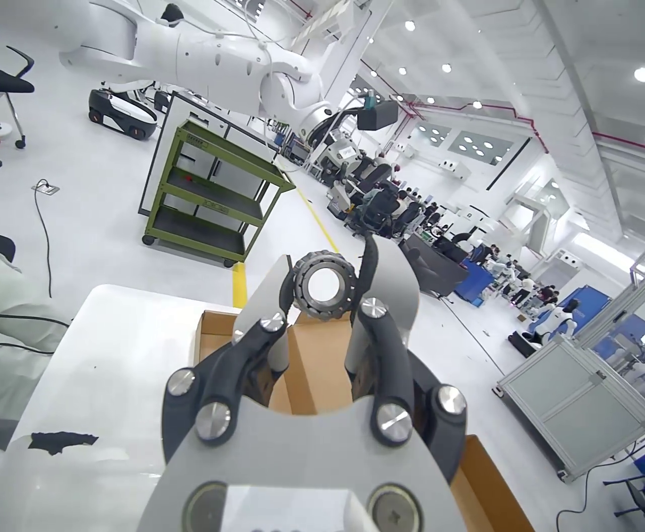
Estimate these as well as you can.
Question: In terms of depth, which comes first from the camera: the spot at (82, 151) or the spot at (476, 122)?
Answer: the spot at (82, 151)

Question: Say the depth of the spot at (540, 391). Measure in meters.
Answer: 2.0m

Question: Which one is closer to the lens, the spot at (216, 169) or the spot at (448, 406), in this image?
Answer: the spot at (448, 406)

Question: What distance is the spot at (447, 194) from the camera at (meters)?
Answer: 6.3m

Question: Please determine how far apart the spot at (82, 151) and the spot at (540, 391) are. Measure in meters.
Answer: 4.5m

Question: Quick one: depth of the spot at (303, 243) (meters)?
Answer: 2.7m

